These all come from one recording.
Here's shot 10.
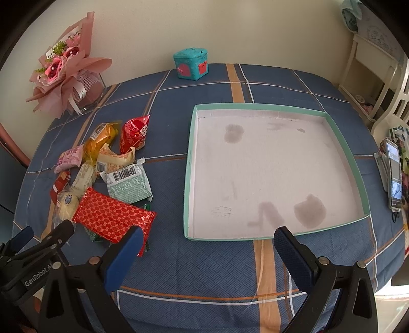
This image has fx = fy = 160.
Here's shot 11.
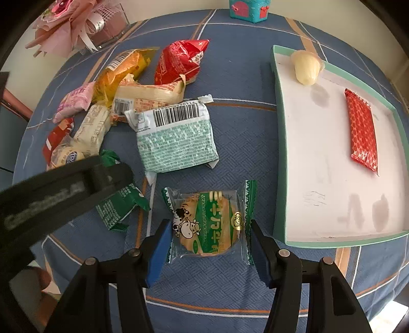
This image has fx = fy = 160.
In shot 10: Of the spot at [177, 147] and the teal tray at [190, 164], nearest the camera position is the teal tray at [190, 164].
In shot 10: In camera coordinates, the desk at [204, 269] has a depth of 17.3cm.
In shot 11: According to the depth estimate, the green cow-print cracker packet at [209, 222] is 10.5cm from the camera.
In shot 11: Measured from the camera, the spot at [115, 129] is 16.3cm away.
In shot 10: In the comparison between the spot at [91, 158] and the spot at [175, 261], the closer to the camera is the spot at [175, 261].
